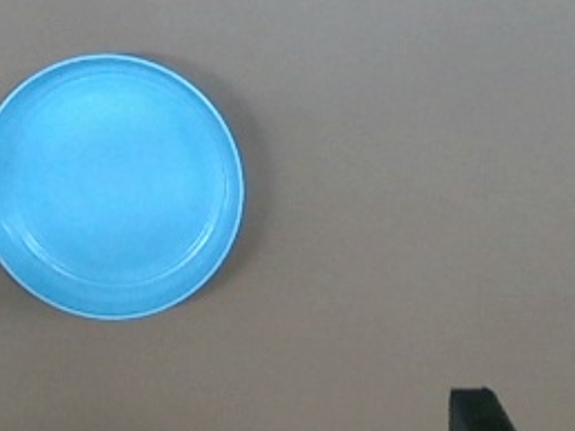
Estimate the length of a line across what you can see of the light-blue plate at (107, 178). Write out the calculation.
Real size ≈ 19.7 cm
Edges: (108, 56), (108, 318)
Size in the image = 318 - 56 = 262 px
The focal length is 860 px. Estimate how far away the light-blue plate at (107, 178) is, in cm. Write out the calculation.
Distance = focal length · real size / size in the image = 860 · 19.7 / 262 = 64.7 cm
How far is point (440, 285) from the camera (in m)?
0.649
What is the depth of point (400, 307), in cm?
65.2
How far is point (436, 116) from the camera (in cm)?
63.3
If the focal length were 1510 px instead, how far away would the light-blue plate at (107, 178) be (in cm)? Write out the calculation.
Distance = focal length · real size / size in the image = 1510 · 19.7 / 262 = 113.5 cm
